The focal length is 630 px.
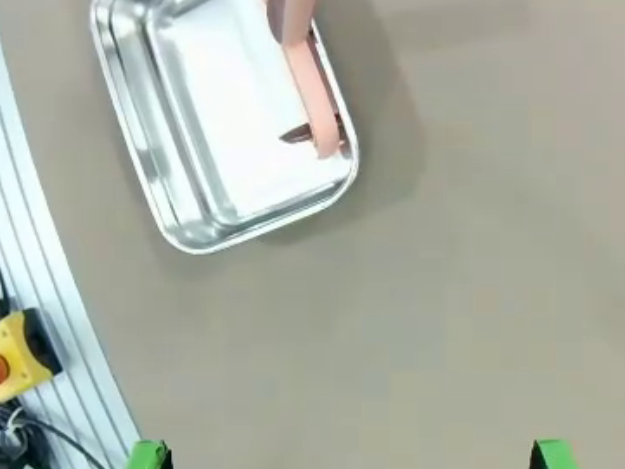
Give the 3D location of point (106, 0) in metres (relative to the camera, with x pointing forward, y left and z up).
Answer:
(0.359, 0.128, 0.146)

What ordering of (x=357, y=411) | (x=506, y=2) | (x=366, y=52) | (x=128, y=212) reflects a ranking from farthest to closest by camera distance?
(x=128, y=212), (x=357, y=411), (x=366, y=52), (x=506, y=2)

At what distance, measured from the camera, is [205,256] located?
16.34 inches

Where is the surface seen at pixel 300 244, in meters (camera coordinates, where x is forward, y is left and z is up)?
(0.394, 0.008, -0.006)

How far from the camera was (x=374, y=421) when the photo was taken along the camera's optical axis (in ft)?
1.294

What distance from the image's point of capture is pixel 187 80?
0.403 m

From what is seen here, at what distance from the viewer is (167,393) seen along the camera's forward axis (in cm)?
43.8

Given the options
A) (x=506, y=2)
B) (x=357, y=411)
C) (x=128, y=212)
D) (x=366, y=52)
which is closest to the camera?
(x=506, y=2)

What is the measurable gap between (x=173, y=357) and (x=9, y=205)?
1.118 ft

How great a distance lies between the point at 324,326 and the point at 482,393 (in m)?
0.108

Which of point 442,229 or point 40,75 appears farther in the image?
point 40,75

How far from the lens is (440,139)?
0.362 m

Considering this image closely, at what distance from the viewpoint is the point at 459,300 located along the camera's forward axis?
14.54 inches

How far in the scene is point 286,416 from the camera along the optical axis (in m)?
0.412

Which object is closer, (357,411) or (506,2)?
(506,2)

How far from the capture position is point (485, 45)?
1.140ft

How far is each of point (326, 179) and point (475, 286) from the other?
0.110 meters

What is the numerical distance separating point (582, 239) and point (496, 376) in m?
0.099

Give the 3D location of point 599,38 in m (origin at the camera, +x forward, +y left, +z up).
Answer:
(0.327, -0.163, 0.117)

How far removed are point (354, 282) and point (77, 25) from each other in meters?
0.275

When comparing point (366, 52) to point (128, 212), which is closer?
point (366, 52)

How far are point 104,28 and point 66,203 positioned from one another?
0.469 feet

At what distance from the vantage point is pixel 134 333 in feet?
1.442
